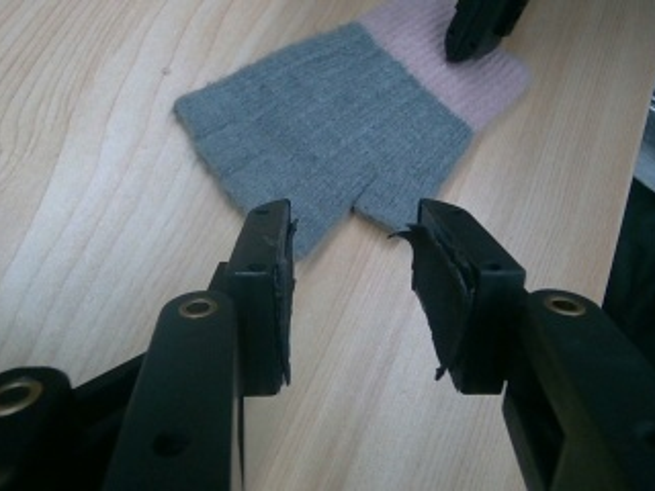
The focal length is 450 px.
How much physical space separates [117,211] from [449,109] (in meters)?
0.165

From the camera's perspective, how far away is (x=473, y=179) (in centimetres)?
21.8

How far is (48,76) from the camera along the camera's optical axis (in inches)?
7.86

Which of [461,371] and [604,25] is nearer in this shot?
[461,371]

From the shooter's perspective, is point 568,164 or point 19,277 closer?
point 19,277

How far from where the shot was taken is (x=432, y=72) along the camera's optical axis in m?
0.232

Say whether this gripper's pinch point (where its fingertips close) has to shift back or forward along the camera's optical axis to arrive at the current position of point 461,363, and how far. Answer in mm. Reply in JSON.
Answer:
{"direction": "back", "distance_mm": 22}

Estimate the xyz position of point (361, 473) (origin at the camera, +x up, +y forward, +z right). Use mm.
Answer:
(-89, 173, 13)

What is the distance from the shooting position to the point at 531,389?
74mm

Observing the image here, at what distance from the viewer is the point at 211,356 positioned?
0.216 ft

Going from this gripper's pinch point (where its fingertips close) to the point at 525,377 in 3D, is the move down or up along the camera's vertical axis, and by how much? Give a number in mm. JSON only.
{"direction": "down", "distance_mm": 27}

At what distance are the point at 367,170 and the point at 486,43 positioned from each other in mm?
83

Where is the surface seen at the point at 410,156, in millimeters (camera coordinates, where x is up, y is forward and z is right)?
(43, 215, 40)

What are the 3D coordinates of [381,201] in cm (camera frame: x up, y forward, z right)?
(2.0, 20.5, 2.5)

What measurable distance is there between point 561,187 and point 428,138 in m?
0.073

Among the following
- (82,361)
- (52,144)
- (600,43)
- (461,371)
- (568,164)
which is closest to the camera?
(461,371)

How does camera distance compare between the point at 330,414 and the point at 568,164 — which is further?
the point at 568,164

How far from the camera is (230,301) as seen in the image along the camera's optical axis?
8.0 cm

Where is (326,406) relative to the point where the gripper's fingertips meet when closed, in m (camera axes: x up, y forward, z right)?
(-0.069, 0.070, -0.005)

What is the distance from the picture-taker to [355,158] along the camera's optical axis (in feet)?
0.689

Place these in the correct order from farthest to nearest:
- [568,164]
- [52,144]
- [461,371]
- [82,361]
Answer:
[568,164] → [52,144] → [82,361] → [461,371]

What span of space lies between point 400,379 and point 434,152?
0.109 meters

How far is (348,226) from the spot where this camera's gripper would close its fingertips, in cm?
9.3

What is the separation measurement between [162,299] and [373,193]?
0.337 ft

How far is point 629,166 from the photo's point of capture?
0.771ft

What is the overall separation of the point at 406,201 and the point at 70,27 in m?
0.179

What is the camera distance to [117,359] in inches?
6.70
